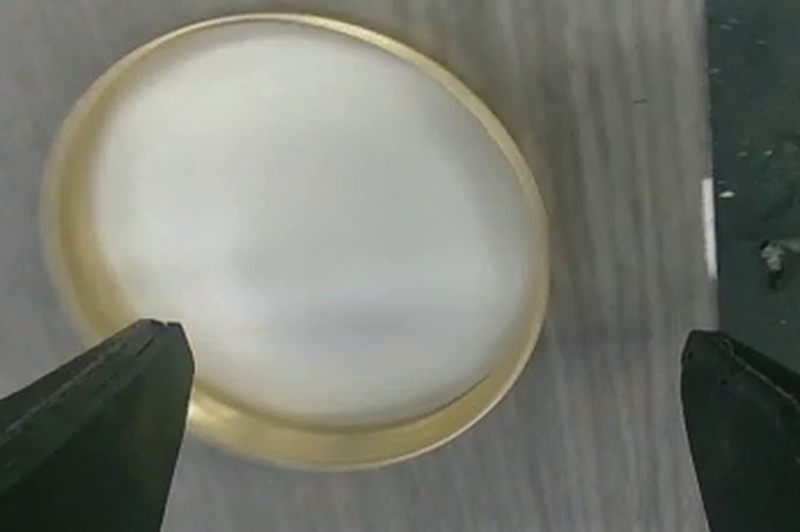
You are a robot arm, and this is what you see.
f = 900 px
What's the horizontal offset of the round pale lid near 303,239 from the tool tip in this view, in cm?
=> Close to 2.3 cm left.
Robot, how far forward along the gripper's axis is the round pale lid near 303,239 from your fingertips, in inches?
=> Something like 0.8 in.
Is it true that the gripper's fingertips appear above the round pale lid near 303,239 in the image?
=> No.
